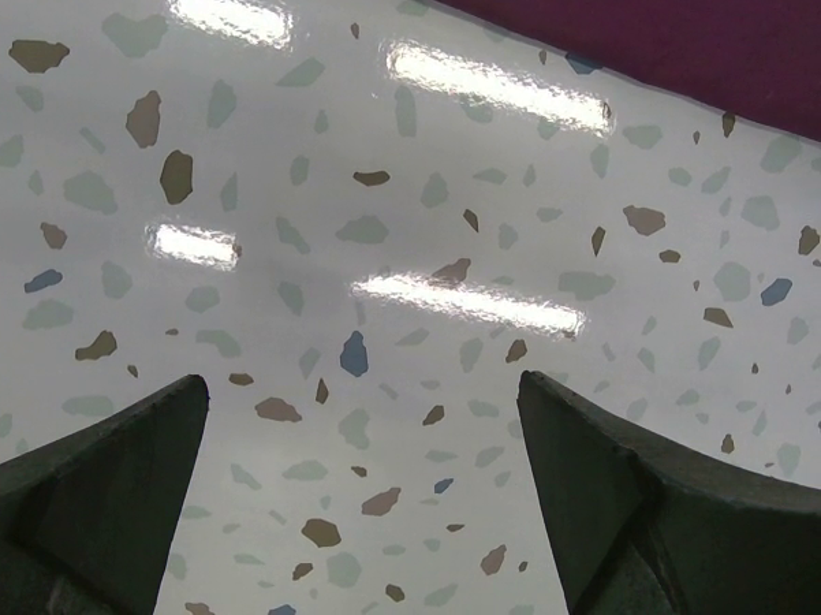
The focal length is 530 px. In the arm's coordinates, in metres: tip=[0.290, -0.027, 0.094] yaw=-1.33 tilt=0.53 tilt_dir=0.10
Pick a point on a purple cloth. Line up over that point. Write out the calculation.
Purple cloth: pixel (721, 33)
Going straight down, the gripper lands at: (354, 289)
Error right in the image ≈ 0.142 m
Error up in the image ≈ 0.102 m
Image right, in the arm's axes = (cos(yaw), sin(yaw)) = (cos(-1.33), sin(-1.33)) = (0.238, -0.971)
Image up, in the arm's axes = (-sin(yaw), cos(yaw)) = (0.971, 0.238)
Move = error right · image right + error up · image up = 0.142 · (0.238, -0.971) + 0.102 · (0.971, 0.238) = (0.133, -0.114) m
Goal = tip + move = (0.290, -0.027) + (0.133, -0.114) = (0.423, -0.141) m
Length of the move = √(0.133² + (-0.114)²) = 0.175 m
Lined up before the move (within 0.02 m)? 0.175 ≥ 0.02, so no
